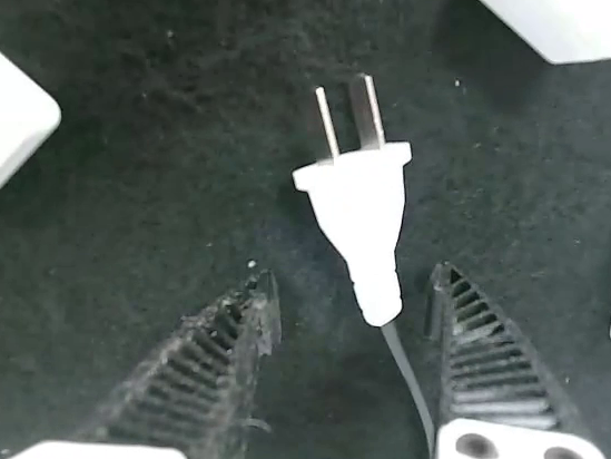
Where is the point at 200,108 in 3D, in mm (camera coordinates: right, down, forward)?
(-21, -24, 101)

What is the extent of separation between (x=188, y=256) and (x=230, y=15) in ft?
0.165

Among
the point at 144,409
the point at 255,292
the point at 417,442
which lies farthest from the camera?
the point at 417,442

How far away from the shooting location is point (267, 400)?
0.127 m

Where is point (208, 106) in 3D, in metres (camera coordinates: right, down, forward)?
(-0.019, -0.025, 0.101)

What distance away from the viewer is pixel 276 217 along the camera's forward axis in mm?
111

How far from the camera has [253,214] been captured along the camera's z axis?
0.362ft

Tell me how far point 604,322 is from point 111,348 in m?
0.126

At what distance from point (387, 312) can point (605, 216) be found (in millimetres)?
62

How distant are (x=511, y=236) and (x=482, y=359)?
42 mm

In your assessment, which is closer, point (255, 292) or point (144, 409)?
point (144, 409)

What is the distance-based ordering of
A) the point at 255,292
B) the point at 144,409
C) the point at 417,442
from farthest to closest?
the point at 417,442, the point at 255,292, the point at 144,409

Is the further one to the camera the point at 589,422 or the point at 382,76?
the point at 589,422

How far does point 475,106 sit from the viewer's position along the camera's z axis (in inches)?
4.33

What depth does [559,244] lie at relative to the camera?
0.412 ft

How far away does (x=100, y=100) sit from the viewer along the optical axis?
98 millimetres

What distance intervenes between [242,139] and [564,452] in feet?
0.257

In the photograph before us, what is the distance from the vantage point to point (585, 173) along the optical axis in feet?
0.394

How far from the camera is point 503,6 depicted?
0.314 feet

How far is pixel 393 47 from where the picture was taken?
4.06 inches

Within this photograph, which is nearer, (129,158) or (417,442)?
(129,158)

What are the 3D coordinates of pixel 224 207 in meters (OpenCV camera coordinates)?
(-0.017, -0.005, 0.109)
